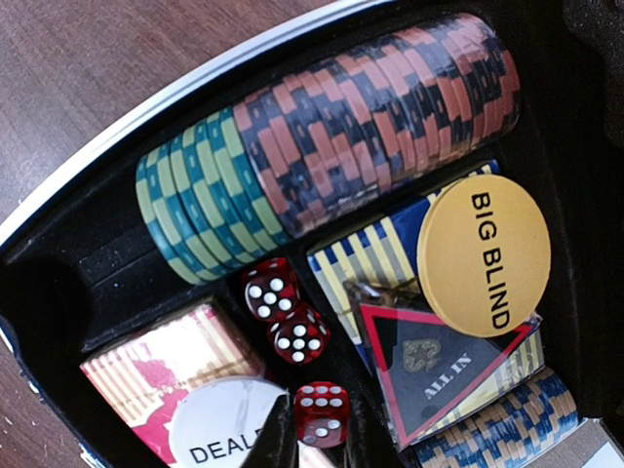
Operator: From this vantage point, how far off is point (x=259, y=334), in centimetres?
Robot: 10.3 cm
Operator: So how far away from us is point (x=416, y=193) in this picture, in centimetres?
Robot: 9.1 cm
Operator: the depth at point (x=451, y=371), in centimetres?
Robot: 9.0 cm
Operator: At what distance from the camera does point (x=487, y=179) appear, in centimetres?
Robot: 8.5 cm
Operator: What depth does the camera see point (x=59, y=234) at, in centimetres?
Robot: 9.0 cm
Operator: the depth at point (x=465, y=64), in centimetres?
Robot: 6.5 cm
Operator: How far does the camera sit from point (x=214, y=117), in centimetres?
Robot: 7.3 cm
